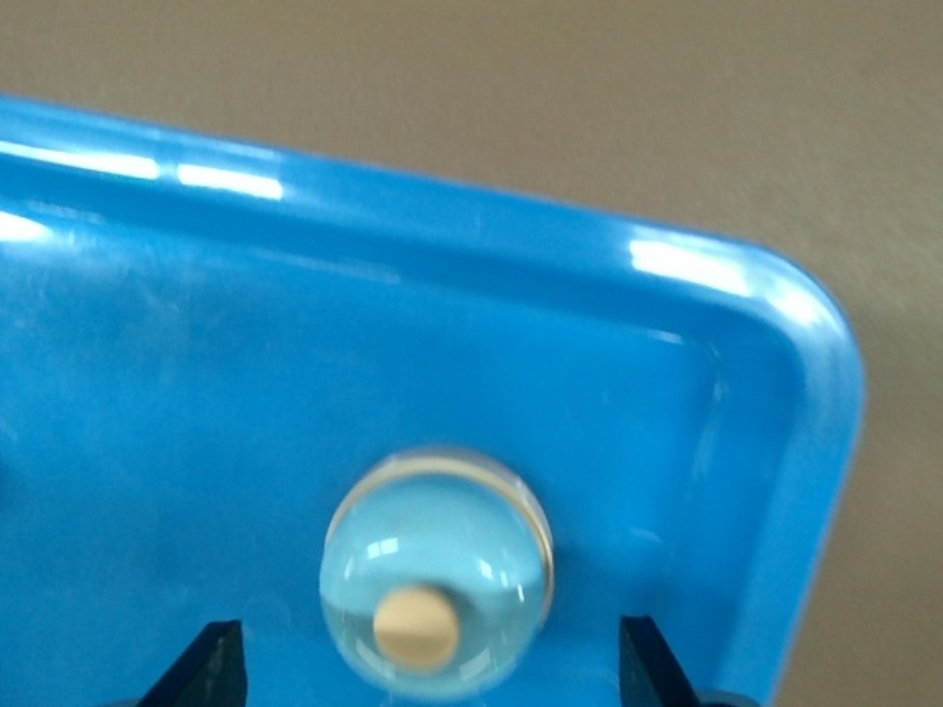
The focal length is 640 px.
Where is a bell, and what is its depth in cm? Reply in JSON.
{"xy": [437, 592], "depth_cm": 14.9}
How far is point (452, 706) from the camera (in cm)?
19.7
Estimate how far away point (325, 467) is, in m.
0.187
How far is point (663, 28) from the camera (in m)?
0.161
